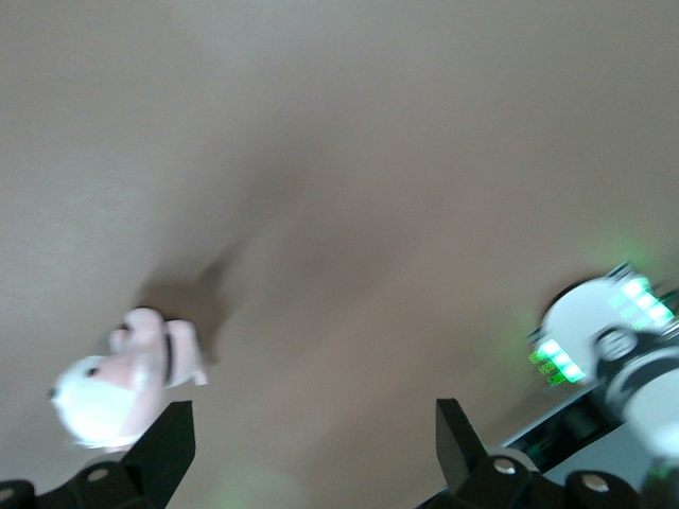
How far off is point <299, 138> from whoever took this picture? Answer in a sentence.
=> The camera sees point <299, 138> at a depth of 48.1 cm.
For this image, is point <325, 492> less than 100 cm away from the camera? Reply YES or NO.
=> YES
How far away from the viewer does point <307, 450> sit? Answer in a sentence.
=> Point <307, 450> sits 76.1 cm from the camera.
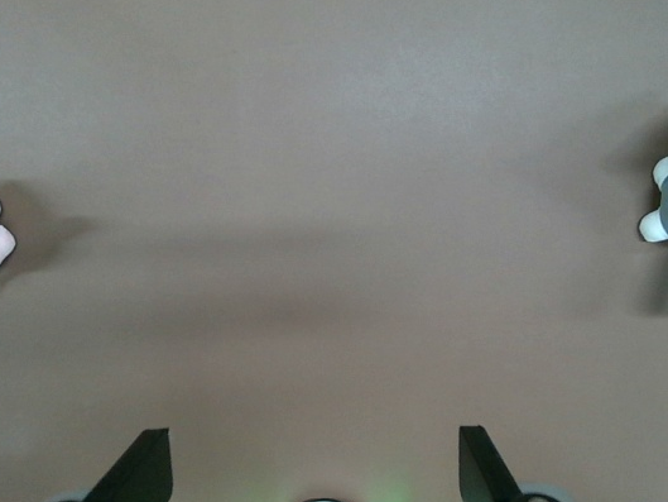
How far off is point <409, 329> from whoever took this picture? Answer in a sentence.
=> The camera sees point <409, 329> at a depth of 67.5 cm.
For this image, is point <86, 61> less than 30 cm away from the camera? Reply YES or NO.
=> NO
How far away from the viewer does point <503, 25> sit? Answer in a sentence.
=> Point <503, 25> sits 59.2 cm from the camera.
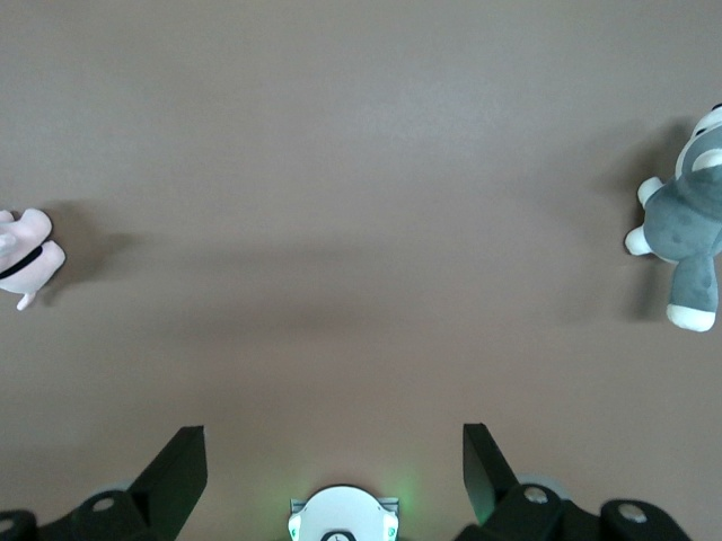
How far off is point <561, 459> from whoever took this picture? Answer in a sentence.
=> The camera sees point <561, 459> at a depth of 72.7 cm.
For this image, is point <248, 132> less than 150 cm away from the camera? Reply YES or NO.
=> YES
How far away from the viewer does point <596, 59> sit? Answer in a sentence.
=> Point <596, 59> sits 58.7 cm from the camera.
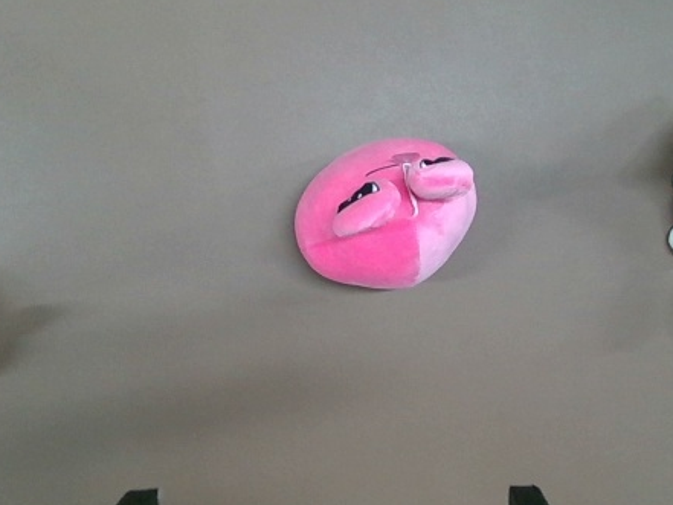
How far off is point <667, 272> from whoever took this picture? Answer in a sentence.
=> The camera sees point <667, 272> at a depth of 69.9 cm.
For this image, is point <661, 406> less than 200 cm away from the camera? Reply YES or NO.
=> YES
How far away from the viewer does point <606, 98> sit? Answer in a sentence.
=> Point <606, 98> sits 67.6 cm from the camera.
